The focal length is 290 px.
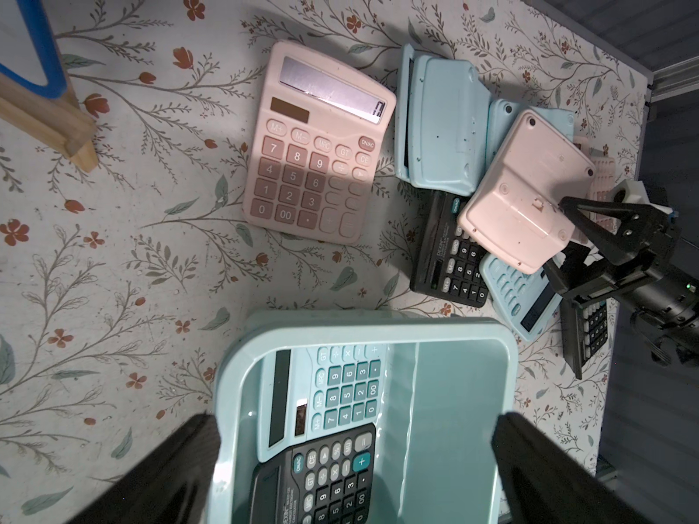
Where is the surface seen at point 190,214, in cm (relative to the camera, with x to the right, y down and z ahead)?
(-13.9, -3.9, 25.7)

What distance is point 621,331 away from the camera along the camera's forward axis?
60.2 centimetres

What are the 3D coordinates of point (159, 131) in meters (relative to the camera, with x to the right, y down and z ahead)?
(-0.156, -0.101, 0.243)

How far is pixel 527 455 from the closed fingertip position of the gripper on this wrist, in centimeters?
5.0

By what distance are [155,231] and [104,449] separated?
177 millimetres

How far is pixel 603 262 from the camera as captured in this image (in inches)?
12.30

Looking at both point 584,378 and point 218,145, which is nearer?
point 218,145

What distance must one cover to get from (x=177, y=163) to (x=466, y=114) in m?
0.269

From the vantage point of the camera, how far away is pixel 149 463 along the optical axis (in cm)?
7.2

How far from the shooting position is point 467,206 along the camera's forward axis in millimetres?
321

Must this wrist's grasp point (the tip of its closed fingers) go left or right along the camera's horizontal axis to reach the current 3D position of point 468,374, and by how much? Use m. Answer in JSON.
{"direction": "right", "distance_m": 0.101}

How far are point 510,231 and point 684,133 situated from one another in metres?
0.525

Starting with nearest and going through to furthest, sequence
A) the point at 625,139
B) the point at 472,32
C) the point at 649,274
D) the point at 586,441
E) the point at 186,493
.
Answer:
the point at 186,493
the point at 649,274
the point at 472,32
the point at 625,139
the point at 586,441

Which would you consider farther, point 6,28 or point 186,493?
point 6,28

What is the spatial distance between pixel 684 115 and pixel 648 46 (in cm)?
15.1

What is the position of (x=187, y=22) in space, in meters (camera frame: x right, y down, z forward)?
(-0.134, -0.186, 0.243)

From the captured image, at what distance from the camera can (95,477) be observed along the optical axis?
0.247m

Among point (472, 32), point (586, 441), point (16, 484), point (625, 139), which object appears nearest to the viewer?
point (16, 484)

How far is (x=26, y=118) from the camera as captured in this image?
147mm

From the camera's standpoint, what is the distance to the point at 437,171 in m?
0.282

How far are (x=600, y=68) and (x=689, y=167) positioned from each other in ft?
0.857

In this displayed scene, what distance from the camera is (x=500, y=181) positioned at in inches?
12.22

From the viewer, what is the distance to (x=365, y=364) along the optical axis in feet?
1.012

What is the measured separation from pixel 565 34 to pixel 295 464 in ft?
2.035

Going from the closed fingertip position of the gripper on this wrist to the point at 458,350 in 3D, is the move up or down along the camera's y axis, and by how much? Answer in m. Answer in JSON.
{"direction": "down", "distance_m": 0.023}

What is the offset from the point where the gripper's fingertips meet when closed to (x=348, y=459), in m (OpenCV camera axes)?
(-0.002, 0.142, 0.211)
